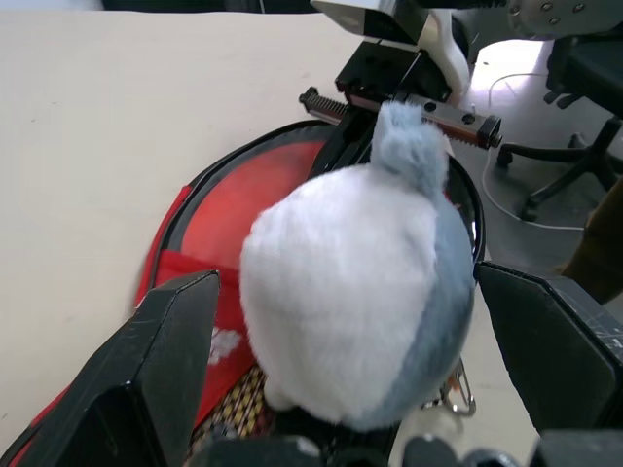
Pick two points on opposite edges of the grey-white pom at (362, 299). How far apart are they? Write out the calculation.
Actual size ≈ 6.1 cm
Edge pixels: (328, 173), (395, 422)
Size in pixels = √((395 − 328)² + (422 − 173)²) = 258 px
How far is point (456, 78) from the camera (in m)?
0.18
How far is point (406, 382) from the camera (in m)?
0.09
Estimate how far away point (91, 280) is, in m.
0.20
